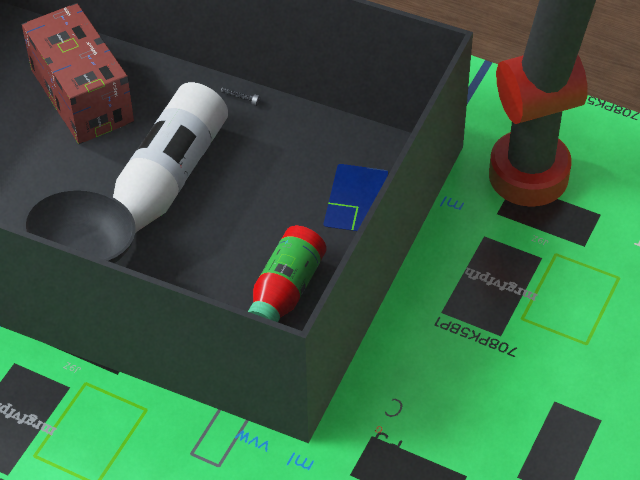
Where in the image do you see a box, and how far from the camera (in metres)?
(78, 73), 1.709 metres

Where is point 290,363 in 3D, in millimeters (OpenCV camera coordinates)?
(-26, 107, 1422)

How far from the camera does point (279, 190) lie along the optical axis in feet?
5.583

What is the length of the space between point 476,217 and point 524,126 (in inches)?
4.54

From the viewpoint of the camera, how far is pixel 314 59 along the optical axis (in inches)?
68.01

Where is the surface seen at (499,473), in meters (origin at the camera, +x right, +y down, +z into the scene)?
(0.164, 0.213, 1.493)

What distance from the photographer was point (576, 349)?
1.577m

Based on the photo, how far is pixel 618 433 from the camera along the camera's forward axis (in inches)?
59.78

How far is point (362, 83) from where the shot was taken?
172.4 cm

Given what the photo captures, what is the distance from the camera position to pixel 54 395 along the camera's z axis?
1551 millimetres

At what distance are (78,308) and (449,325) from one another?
36.1cm

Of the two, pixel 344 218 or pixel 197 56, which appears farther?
pixel 197 56

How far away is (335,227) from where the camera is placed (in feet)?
5.476

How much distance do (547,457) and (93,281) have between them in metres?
0.445

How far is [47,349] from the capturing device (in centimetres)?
158.4

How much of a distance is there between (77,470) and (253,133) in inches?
17.26

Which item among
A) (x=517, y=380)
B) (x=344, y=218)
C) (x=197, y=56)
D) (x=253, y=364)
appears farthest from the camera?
(x=197, y=56)

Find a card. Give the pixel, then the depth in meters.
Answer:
(352, 195), 1.695 meters

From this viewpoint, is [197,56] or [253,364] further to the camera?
[197,56]
